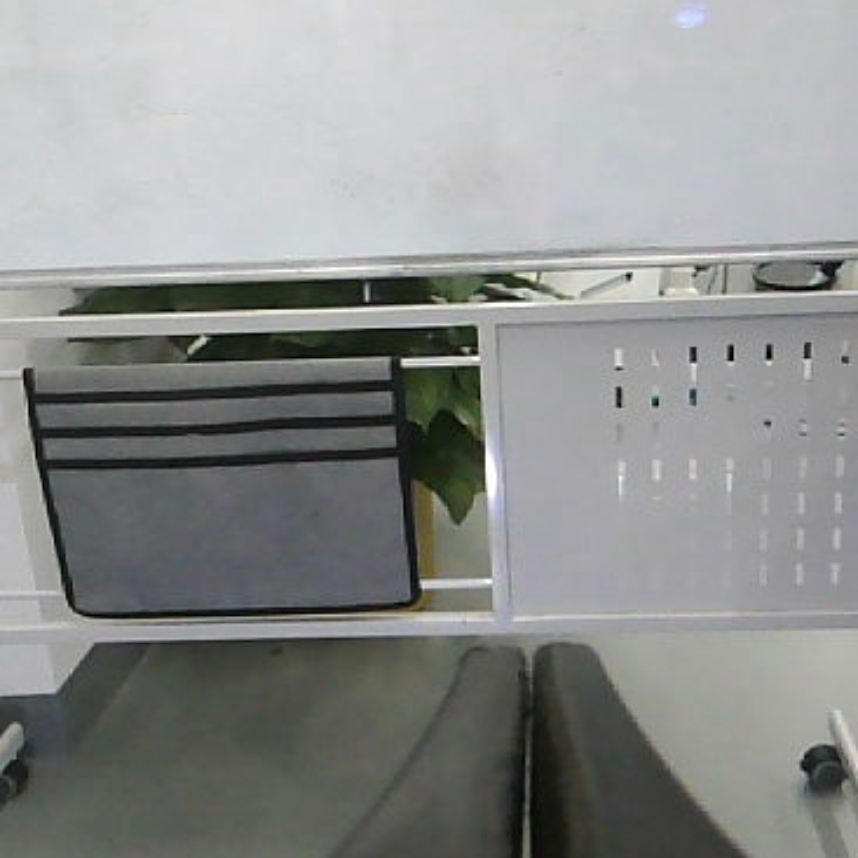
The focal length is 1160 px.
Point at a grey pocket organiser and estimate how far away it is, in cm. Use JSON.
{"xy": [235, 488], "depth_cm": 124.5}
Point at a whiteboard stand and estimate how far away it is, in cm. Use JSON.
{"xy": [737, 453], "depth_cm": 122.9}
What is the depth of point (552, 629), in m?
1.276
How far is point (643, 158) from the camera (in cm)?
113.2
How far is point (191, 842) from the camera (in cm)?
162.7
